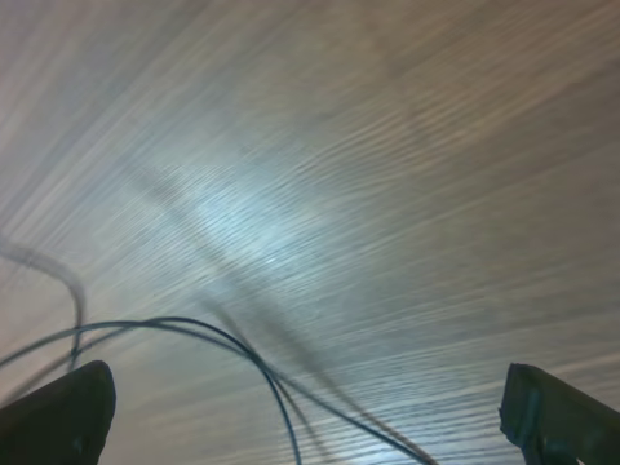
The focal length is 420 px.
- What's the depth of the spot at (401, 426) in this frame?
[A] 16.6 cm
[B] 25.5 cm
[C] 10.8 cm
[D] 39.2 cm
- B
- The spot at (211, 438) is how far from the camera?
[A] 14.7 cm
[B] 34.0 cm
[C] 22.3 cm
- B
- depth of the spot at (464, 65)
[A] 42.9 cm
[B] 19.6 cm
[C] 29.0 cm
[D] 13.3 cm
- B
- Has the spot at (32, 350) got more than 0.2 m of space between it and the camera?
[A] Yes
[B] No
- A
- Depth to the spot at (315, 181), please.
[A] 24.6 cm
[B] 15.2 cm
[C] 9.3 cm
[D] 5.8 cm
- A
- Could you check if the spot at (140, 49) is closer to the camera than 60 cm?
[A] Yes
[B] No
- A
